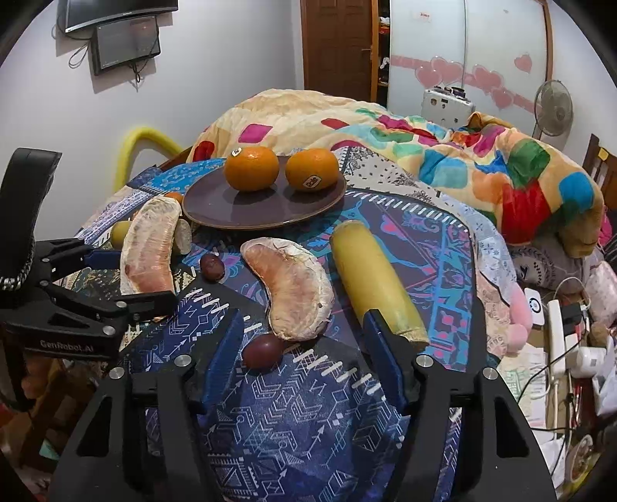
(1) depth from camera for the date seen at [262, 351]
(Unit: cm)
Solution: 13 cm.
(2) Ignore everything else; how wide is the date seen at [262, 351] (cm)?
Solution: 2 cm.
